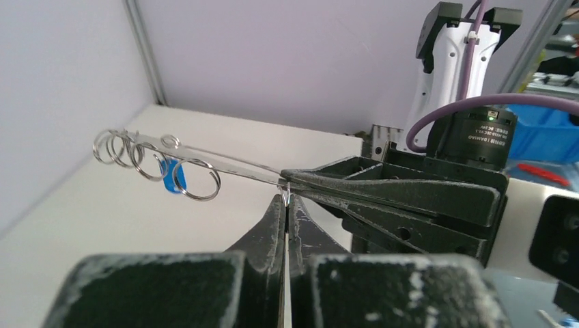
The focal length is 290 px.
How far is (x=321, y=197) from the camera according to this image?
0.575 feet

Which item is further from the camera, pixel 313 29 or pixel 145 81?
pixel 145 81

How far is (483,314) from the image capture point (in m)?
0.03

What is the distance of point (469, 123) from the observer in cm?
27.8

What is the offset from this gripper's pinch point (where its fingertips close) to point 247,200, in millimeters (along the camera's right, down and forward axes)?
(-101, 66, 541)

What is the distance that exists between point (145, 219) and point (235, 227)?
0.20 metres

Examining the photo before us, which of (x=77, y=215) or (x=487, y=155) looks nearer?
(x=487, y=155)

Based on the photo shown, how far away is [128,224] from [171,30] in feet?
1.87

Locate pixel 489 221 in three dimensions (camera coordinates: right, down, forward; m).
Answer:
(0.109, 0.031, 0.159)

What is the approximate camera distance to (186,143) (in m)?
0.84

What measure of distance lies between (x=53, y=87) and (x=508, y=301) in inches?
40.28

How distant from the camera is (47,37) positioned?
0.62 m

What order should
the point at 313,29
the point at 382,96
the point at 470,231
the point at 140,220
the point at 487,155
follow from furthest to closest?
the point at 382,96 → the point at 313,29 → the point at 140,220 → the point at 487,155 → the point at 470,231

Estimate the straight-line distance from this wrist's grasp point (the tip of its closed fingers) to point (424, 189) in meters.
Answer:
0.08

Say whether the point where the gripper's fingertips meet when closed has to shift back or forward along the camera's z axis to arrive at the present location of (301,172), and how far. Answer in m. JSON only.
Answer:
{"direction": "forward", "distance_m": 0.029}

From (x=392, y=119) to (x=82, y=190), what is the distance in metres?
0.85

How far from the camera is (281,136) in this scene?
87.3 cm

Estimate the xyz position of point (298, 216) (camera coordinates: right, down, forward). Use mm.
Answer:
(3, 20, 112)

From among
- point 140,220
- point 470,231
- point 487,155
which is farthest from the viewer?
point 140,220

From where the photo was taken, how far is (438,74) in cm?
36.3

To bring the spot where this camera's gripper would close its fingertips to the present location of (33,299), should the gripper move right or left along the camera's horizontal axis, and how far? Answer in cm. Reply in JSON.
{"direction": "left", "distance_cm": 44.9}

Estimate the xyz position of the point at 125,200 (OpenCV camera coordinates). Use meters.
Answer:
(-0.386, 0.082, 0.679)

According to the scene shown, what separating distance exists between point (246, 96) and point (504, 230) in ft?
2.84

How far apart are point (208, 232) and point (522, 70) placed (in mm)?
817

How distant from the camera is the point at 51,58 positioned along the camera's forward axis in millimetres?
638

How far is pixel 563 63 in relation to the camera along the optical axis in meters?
1.27

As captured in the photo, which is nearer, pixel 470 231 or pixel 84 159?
pixel 470 231
